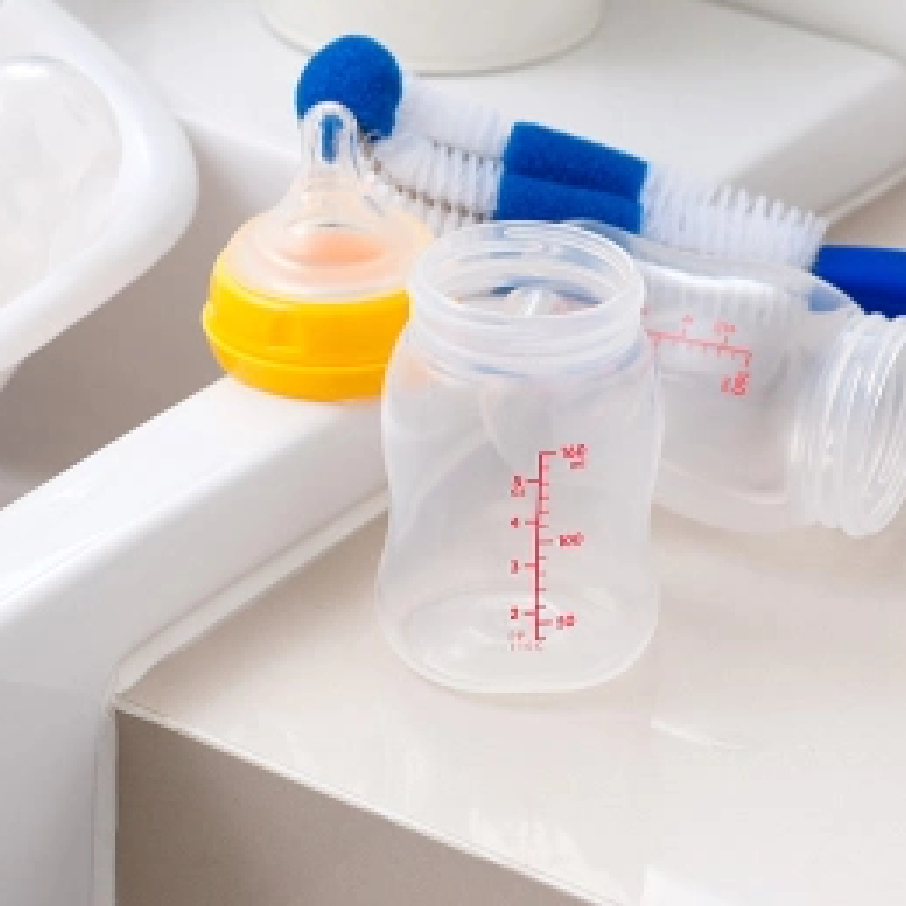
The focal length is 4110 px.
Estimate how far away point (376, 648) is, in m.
1.010
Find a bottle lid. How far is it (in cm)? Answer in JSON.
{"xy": [316, 278], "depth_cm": 104.7}
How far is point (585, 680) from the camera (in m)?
0.992
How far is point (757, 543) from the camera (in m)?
1.052
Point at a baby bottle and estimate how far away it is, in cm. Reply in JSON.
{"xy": [519, 463], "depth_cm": 100.1}
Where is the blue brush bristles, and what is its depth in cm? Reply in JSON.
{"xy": [533, 169], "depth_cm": 108.5}
